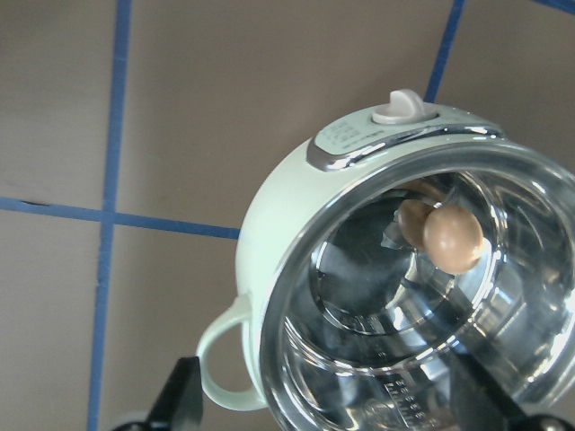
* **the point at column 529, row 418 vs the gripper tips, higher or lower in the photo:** lower
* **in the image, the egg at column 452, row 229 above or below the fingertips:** above
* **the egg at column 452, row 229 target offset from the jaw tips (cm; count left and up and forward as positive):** (-10, 3, 14)
